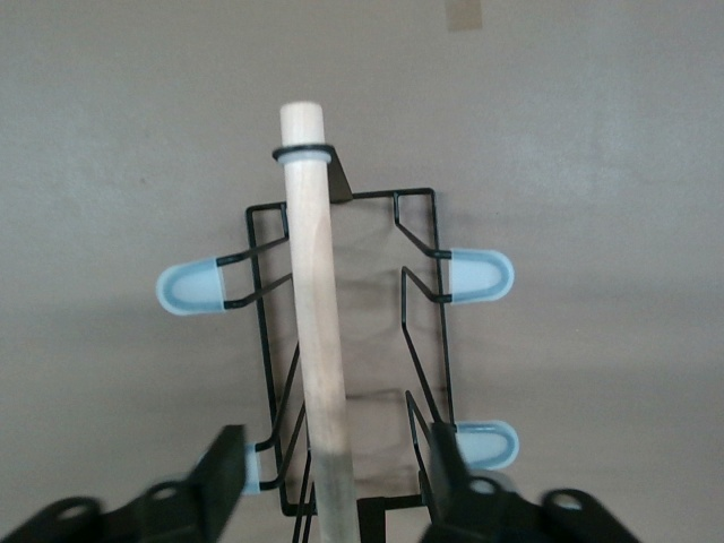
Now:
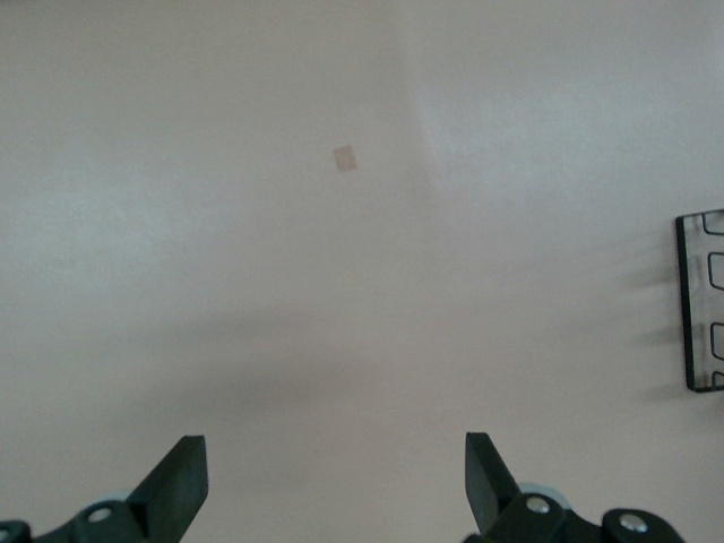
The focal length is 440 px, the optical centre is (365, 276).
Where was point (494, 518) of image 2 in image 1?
on the gripper
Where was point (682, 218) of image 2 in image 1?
out of view
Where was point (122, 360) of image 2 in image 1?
[4, 321]
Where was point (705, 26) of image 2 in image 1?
out of view
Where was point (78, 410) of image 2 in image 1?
out of view
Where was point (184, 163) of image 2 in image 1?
out of view
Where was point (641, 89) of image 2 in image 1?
out of view
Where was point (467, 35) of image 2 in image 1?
out of view
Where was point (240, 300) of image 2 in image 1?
[235, 240]
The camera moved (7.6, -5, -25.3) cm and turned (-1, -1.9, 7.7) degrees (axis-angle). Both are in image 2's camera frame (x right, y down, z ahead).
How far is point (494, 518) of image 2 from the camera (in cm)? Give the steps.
Same point in image 1: it moves with the camera, so can't triangulate
Estimated depth ≈ 11.4 cm
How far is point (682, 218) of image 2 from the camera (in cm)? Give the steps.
Same point in image 1: out of view, so can't triangulate
Estimated depth ≈ 53.3 cm
